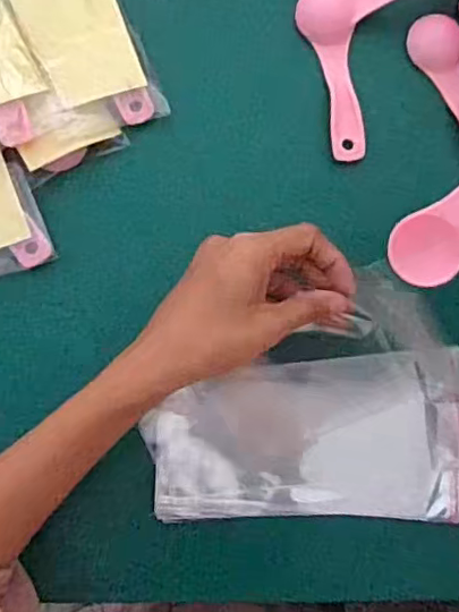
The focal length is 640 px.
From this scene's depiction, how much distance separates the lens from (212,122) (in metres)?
0.404

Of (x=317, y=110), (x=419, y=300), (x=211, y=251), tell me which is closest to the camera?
(x=211, y=251)

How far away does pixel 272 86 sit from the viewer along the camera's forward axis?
0.407 metres

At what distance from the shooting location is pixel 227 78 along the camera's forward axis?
408 mm

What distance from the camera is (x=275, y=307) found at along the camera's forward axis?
1.049 ft

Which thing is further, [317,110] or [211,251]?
[317,110]

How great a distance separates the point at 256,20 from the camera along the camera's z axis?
16.31 inches

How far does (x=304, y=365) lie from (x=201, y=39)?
8.60 inches

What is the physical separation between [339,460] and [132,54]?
273mm

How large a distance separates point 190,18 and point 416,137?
0.163m

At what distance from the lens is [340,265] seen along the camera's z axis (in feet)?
1.131

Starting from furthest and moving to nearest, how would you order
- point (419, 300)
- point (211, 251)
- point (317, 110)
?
1. point (317, 110)
2. point (419, 300)
3. point (211, 251)

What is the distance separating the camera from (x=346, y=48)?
0.401m

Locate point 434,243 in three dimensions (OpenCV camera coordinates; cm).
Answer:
(10.0, -3.1, 30.7)

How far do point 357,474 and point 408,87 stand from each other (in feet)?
0.797

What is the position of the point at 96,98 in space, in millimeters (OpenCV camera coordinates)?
(-78, -124, 383)

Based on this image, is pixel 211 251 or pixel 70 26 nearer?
pixel 211 251

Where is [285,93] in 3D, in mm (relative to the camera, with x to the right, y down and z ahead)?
(36, -136, 405)

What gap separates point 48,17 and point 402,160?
0.229m

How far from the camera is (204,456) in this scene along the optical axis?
37.6 cm

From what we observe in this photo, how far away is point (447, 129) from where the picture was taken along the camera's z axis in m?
0.395

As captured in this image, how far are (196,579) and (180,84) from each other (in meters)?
0.345

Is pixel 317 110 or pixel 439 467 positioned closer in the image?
pixel 439 467
